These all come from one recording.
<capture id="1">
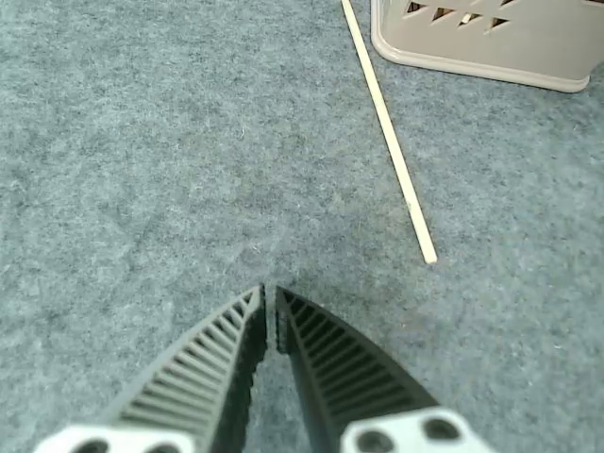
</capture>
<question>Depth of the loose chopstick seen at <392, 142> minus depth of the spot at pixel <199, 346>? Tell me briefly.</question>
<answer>About 0.107m.</answer>
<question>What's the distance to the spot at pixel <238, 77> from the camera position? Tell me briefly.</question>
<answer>Somewhere near 0.218m.</answer>
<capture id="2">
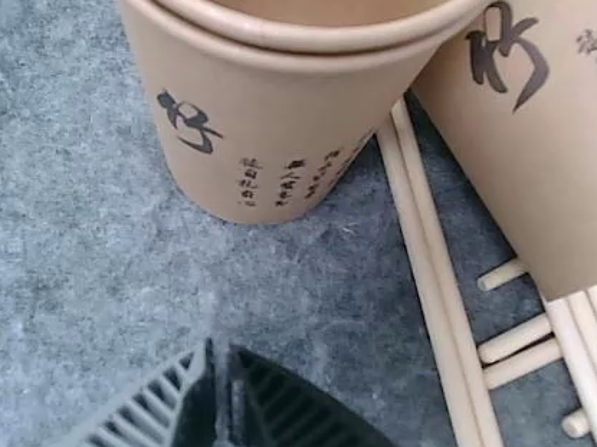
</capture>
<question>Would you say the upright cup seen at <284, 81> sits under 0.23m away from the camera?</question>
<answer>yes</answer>
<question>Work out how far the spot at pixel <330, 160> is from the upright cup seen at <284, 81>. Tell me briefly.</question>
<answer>Approximately 0.040m.</answer>
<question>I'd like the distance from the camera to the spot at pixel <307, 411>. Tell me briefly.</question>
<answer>I'd say 0.109m.</answer>
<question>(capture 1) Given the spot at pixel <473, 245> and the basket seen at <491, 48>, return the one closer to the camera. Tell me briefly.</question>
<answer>The spot at pixel <473, 245> is nearer.</answer>
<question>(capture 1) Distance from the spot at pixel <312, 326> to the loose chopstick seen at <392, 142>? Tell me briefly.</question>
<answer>The distance is about 0.125m.</answer>
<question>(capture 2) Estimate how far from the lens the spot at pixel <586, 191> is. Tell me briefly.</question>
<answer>0.143m or so.</answer>
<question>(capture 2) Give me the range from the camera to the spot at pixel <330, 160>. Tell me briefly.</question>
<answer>Around 0.136m.</answer>
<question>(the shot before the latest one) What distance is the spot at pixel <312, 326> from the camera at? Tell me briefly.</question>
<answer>Approximately 0.115m.</answer>
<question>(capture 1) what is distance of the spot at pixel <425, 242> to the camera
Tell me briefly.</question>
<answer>The depth is 0.191m.</answer>
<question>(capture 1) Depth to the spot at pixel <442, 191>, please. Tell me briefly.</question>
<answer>0.204m, roughly.</answer>
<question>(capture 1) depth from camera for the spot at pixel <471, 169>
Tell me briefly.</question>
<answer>0.211m.</answer>
